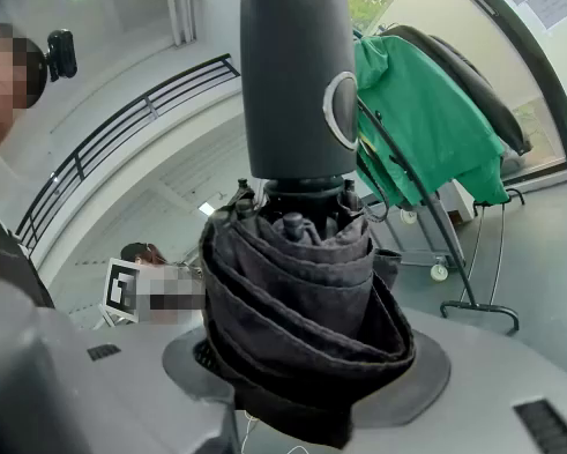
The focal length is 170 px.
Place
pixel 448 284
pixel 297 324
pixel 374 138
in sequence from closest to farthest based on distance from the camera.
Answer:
1. pixel 297 324
2. pixel 374 138
3. pixel 448 284

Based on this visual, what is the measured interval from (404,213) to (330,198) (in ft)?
3.82

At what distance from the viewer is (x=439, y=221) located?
48.3 centimetres

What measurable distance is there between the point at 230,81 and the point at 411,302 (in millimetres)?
2883

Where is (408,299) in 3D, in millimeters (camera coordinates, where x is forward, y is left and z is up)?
(1067, -917, -566)

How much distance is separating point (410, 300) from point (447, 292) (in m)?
0.28

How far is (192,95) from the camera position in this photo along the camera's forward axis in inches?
75.97

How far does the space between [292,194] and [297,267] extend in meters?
0.03

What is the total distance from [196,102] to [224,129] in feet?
1.56

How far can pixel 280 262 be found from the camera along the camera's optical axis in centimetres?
6.4

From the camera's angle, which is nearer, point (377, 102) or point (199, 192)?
point (377, 102)

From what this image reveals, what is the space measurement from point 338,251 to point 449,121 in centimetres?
66.6

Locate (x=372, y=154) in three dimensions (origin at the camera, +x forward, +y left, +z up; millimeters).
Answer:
(654, -379, 315)

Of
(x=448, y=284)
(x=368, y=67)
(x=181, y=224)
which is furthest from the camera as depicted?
(x=181, y=224)

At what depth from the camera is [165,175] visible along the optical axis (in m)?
2.24

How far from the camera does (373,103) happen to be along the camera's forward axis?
1.679 feet

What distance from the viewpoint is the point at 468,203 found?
100.9 centimetres

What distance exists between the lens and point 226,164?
3.19 metres

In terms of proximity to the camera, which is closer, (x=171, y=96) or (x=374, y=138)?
(x=374, y=138)

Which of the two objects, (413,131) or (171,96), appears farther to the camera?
(171,96)

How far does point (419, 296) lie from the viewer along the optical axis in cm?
100.1

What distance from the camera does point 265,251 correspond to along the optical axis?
0.07 metres

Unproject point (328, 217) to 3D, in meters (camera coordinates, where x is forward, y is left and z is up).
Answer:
(0.082, -0.022, 0.004)
